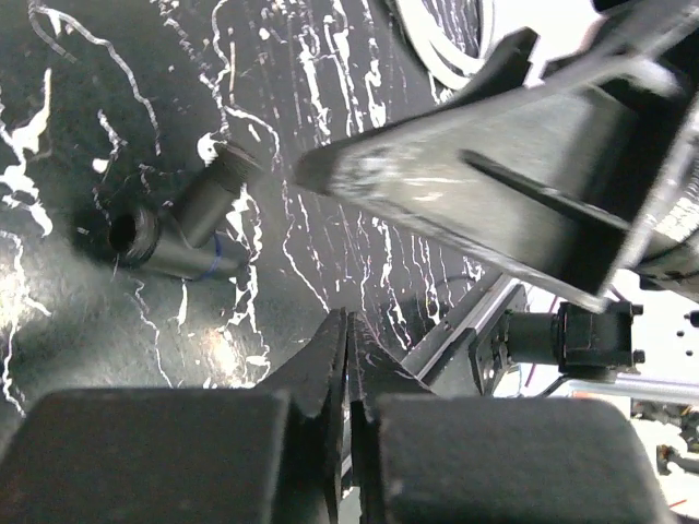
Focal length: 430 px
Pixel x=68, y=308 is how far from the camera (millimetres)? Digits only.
168

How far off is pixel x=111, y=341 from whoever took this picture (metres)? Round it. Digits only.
0.18

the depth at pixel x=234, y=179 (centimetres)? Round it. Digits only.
21

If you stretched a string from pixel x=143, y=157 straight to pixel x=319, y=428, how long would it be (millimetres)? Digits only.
190

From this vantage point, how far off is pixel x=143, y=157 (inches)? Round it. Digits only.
8

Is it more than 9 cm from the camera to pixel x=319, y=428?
nope

